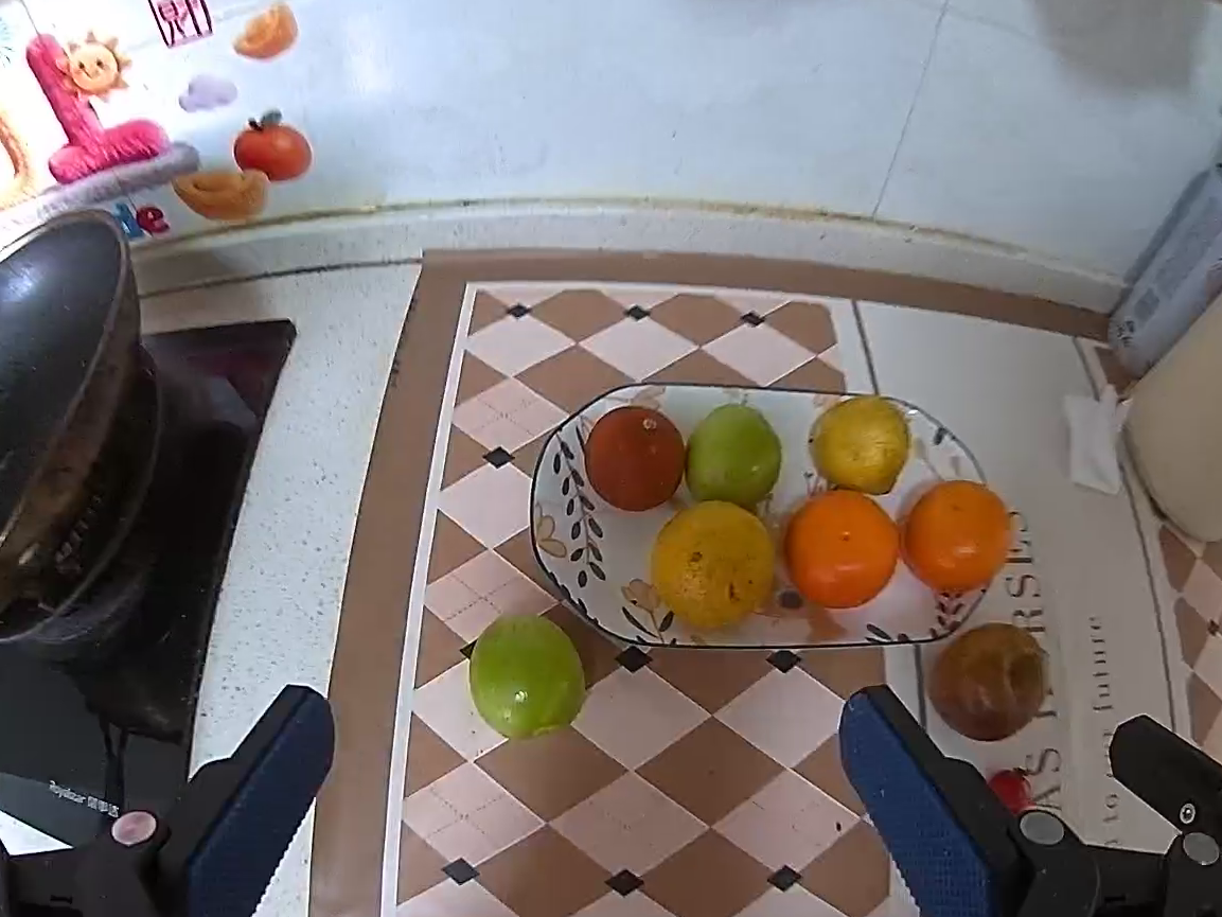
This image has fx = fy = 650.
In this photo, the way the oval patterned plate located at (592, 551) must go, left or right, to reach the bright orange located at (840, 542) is right.
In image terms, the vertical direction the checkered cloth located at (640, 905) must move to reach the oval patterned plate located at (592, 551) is up.
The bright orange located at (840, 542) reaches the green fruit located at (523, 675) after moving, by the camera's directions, 0.16 m to the left, 0.06 m down and 0.02 m back.
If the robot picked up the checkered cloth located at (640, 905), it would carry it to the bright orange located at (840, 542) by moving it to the right in the frame.
